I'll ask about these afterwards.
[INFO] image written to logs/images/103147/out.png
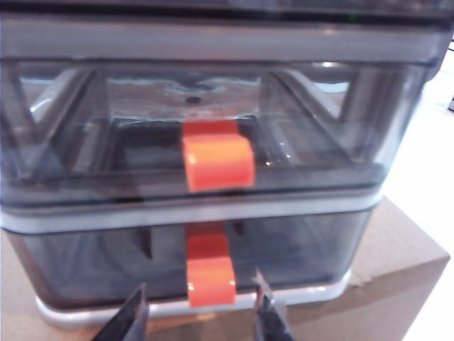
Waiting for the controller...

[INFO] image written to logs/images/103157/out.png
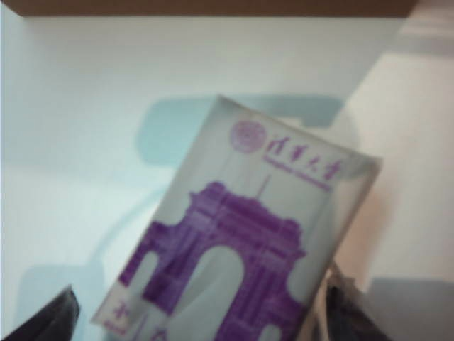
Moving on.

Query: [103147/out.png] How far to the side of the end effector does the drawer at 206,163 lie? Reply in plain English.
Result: 0.3 cm to the right to line up with the drawer at 206,163.
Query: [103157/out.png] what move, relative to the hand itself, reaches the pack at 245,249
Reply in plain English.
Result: You'd move 1.2 cm to the right, 2.0 cm up and 0.0 cm forward.
